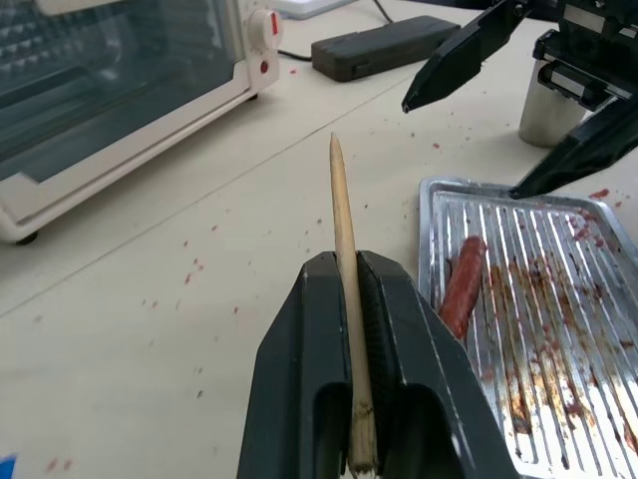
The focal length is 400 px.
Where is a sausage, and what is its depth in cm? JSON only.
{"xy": [462, 283], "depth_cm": 22.7}
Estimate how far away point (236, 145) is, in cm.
39.3
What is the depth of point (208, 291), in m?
0.25
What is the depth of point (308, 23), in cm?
65.8
